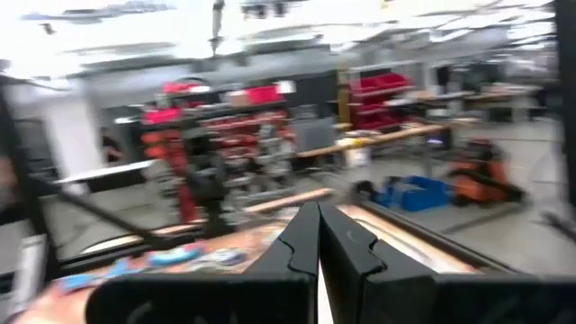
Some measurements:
Is point [490, 155] out past 1 metre from the camera? Return a boolean.
True
Estimate the real-world distance between point [445, 119] and point [386, 84]. Use meters.
0.90
For this image, is the camera closer to point [445, 119] or not, when compared with point [62, 106]? Return a boolean.
True
Say whether point [265, 34] sits closer to the lens than point [386, 84] does. Return a boolean.
False
What's the depth to point [104, 137] in meters?
4.25
Looking at this photo, what's the depth of point [46, 90] in meters?
4.05
